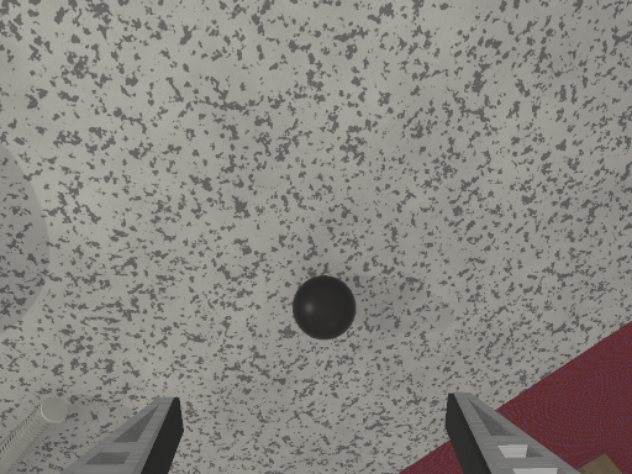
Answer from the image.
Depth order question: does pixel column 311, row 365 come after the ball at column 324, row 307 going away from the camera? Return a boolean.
True
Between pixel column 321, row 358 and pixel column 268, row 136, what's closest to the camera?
pixel column 268, row 136
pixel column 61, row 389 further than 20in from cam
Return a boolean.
False
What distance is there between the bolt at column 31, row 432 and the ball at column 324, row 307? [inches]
7.0
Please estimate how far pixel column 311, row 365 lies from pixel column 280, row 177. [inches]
4.8
